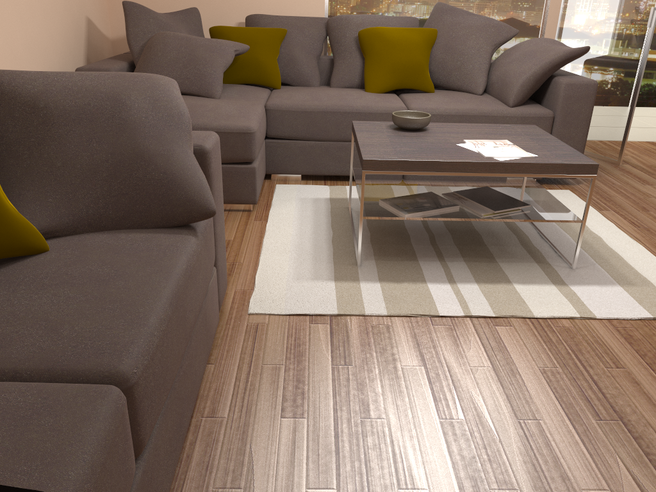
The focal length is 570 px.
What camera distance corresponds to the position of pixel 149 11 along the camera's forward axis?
4.22 meters

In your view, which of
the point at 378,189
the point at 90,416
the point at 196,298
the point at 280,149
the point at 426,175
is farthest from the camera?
the point at 280,149

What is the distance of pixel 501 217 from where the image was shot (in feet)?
9.18

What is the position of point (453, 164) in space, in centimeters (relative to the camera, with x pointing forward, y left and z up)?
(265, -58, 38)

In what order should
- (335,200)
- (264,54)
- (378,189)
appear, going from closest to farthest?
(378,189), (335,200), (264,54)

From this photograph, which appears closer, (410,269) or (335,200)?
(410,269)

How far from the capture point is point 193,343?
5.75 feet

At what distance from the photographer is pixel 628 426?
184cm

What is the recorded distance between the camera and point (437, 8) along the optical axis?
4.62m

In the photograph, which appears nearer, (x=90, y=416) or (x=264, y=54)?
(x=90, y=416)

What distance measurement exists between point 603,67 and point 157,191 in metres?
4.32

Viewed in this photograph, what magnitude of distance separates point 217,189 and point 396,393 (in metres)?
1.00

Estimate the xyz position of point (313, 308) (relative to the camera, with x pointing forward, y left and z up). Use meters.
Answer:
(2.46, 0.06, -0.27)

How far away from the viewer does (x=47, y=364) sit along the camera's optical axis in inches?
45.7

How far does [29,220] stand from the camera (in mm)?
1606

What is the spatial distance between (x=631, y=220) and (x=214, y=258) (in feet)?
9.00

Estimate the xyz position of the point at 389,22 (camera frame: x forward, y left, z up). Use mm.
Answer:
(4594, -500, 1805)

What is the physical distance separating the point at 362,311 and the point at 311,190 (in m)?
1.65

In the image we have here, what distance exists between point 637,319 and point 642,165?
9.27 ft

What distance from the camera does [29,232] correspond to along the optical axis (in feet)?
5.00

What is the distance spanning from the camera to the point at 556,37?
5.13 meters

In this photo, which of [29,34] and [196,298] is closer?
[196,298]

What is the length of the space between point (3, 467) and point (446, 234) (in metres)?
2.68
